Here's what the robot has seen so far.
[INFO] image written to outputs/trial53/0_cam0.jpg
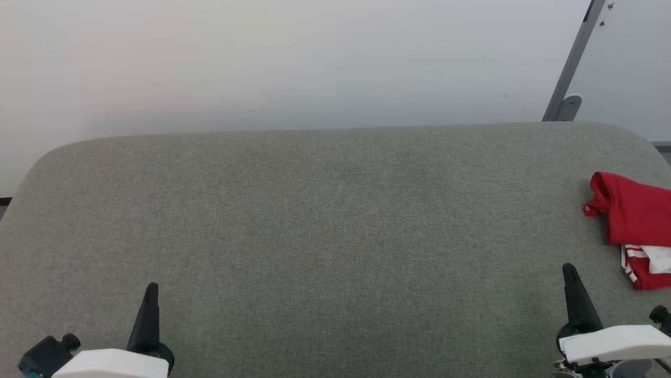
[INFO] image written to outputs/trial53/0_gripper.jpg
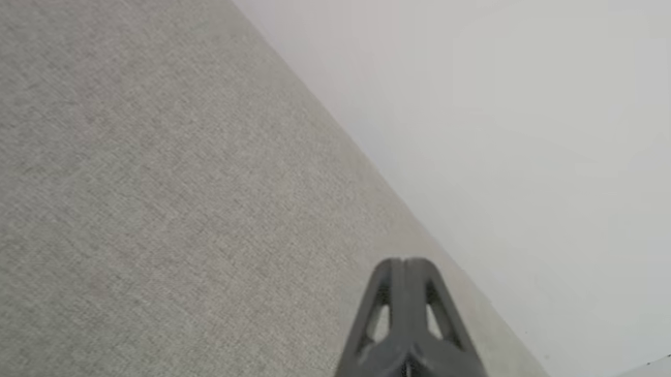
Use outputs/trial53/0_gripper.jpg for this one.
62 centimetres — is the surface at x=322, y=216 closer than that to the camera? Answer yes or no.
yes

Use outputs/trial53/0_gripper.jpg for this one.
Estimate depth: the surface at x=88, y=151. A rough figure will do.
approximately 23 centimetres

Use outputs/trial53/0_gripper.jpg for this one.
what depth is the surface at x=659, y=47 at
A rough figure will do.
approximately 52 centimetres

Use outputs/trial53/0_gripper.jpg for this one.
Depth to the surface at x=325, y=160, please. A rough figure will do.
approximately 39 centimetres

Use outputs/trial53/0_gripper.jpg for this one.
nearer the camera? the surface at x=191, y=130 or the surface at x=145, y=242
the surface at x=145, y=242

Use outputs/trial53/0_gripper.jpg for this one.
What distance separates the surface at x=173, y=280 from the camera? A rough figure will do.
approximately 22 centimetres

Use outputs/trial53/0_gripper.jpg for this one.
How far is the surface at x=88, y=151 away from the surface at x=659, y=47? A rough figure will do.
approximately 56 centimetres

